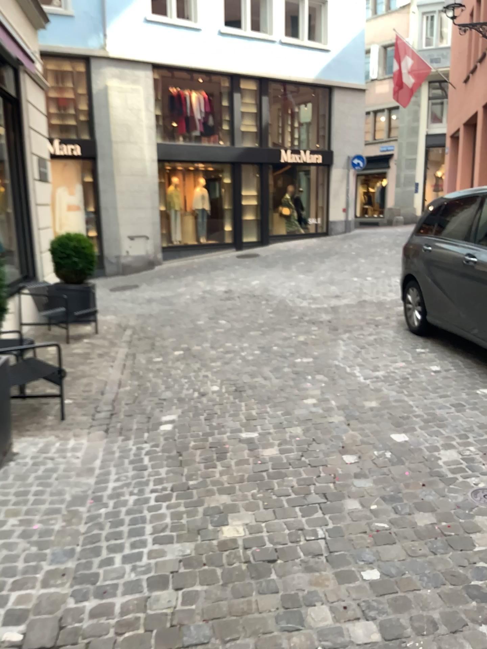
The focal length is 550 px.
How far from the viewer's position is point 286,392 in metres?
4.36

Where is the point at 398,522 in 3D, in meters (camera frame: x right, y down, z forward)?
(0.70, 0.92, 2.47)

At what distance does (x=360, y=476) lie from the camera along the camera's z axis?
292 cm

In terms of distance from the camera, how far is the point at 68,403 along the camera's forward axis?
4488 millimetres

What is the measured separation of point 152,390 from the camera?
4.66 meters

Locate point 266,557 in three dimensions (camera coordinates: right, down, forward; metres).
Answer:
(0.10, 1.01, 2.29)

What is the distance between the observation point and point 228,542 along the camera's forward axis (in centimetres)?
242

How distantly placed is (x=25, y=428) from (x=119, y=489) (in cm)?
132

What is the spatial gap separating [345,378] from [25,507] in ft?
8.84

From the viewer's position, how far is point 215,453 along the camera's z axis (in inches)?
132

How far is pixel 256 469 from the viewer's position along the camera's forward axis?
311 centimetres

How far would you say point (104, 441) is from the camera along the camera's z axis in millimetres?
3678

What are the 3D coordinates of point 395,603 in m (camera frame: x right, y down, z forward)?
(0.56, 1.04, 2.00)

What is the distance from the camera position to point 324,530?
8.06ft

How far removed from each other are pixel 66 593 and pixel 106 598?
0.18 metres

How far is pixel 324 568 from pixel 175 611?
61cm

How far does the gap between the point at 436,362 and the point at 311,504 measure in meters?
2.58
